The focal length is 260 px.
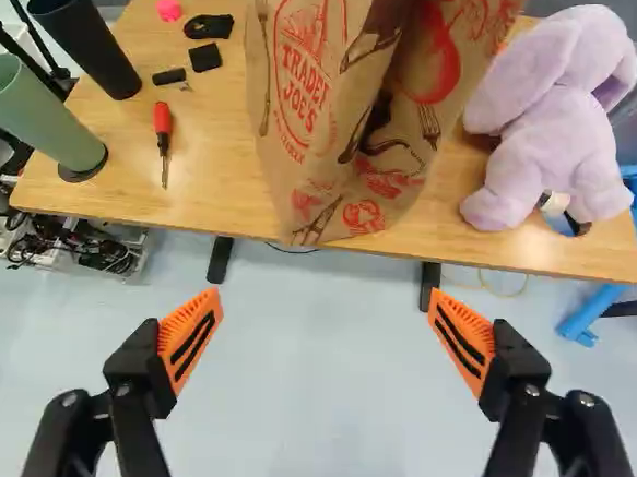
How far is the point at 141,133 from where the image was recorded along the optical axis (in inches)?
19.60

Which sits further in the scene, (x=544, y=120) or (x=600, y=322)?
(x=600, y=322)

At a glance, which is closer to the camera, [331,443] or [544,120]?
[544,120]

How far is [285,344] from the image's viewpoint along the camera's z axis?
3.294ft

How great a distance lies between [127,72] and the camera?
0.501 m

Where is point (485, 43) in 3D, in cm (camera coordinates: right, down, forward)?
(8.4, -9.8, 12.8)

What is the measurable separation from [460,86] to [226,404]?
112.1 cm

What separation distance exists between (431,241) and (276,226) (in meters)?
0.242

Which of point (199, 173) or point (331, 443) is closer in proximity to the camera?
point (199, 173)

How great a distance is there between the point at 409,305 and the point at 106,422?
1.066 m

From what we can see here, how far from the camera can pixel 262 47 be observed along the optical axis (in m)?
0.374

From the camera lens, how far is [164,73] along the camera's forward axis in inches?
21.15

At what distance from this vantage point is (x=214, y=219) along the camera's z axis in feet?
1.404

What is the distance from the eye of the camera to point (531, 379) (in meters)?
0.105

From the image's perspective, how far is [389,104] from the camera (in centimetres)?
19.8

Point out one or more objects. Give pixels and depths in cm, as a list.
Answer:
- wooden table (212, 203): 43.9 cm
- green cup (32, 115): 35.3 cm
- red screwdriver (164, 133): 47.4 cm
- black cup (86, 39): 42.1 cm
- purple plush toy (561, 121): 32.1 cm
- bag (330, 110): 18.8 cm

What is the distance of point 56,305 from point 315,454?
118.3cm

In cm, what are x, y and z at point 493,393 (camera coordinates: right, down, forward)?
(7.7, 6.8, 11.1)
